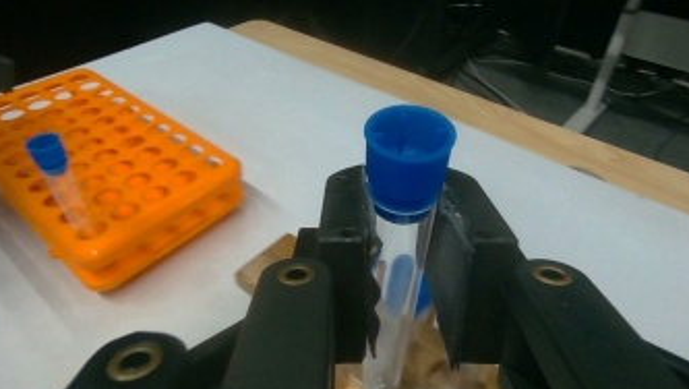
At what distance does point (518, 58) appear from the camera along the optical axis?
1.978 meters

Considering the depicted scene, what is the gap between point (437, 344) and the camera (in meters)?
0.178

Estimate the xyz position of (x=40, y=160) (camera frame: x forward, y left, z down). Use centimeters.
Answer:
(22.8, 15.4, -1.7)

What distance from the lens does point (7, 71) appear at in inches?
12.17

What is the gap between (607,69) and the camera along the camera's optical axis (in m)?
1.506

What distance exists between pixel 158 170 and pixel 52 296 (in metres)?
0.106

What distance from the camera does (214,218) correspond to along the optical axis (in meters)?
0.331

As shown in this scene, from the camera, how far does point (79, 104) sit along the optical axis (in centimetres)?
39.8

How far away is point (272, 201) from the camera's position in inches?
14.53

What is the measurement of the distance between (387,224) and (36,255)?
0.335 meters

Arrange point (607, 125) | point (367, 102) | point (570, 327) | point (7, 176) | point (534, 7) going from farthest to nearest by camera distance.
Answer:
point (534, 7)
point (607, 125)
point (367, 102)
point (7, 176)
point (570, 327)

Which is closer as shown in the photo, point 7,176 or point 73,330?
point 73,330

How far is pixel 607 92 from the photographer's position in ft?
5.624

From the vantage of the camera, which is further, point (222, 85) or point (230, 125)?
point (222, 85)

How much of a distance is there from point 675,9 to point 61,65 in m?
1.866

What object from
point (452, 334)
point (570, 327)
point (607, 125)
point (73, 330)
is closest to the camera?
point (570, 327)

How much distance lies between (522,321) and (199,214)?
0.946 ft

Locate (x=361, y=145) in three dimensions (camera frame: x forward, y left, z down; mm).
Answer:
(428, -16, -47)

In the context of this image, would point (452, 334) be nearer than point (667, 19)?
Yes

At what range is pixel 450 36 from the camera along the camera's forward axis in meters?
1.736

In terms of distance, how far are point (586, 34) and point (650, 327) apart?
1.962 m

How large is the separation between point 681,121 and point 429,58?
3.135 ft

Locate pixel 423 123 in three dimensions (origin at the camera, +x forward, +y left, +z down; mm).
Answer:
(76, -13, -12)
